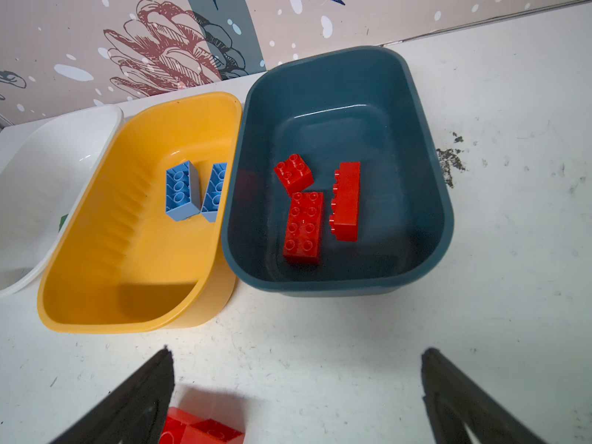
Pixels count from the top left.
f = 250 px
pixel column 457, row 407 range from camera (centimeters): 7.3
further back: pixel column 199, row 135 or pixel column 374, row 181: pixel column 199, row 135
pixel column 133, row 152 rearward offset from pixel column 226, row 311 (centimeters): 7.7
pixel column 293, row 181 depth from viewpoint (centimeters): 25.7
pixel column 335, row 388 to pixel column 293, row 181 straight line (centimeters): 17.4
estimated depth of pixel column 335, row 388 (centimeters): 18.7
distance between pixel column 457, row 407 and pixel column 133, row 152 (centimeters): 36.9
